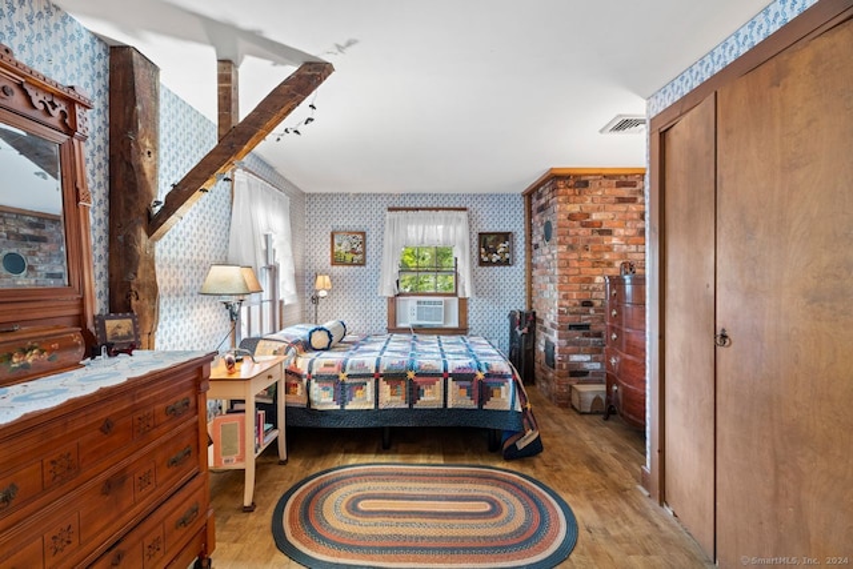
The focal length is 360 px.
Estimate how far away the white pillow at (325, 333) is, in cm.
308.0
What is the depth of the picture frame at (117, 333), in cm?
150.0
